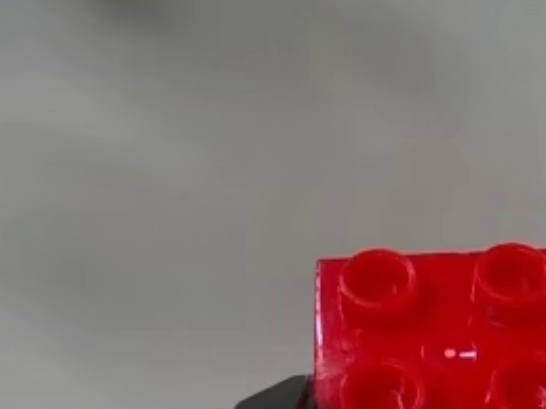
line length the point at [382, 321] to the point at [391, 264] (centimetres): 0.7
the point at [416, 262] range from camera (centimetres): 9.3
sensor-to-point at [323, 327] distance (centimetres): 9.0
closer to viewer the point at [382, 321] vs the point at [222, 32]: point at [382, 321]
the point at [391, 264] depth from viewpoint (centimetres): 9.1
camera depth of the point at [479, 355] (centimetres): 8.5
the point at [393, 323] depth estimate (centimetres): 8.8
